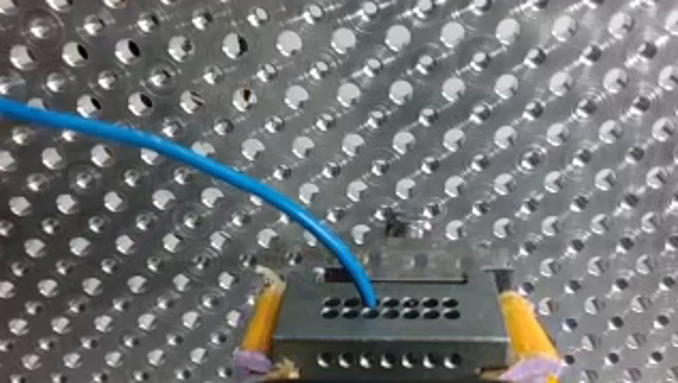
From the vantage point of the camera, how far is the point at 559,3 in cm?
22.9

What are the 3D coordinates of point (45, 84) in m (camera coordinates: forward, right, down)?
(0.257, -0.112, -0.041)

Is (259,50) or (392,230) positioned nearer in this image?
(259,50)

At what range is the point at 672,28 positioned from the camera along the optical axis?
0.229 metres

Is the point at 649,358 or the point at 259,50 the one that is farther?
the point at 649,358

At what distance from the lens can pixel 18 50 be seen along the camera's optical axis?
0.253m

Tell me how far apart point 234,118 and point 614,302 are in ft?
0.597

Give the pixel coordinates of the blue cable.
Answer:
(144, 144)

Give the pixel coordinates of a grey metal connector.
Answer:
(392, 326)

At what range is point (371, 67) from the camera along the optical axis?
0.247 meters

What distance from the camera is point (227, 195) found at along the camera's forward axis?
270mm

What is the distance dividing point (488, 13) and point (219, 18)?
0.098 m

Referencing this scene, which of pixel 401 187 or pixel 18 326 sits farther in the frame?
pixel 18 326

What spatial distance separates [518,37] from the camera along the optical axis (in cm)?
23.5

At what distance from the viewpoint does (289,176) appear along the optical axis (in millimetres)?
265

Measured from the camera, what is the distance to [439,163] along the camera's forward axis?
0.845ft

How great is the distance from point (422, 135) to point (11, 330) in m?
0.209

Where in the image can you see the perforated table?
(621,101)

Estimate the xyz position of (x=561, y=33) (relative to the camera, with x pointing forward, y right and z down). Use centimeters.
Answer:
(23.3, 8.1, -5.8)
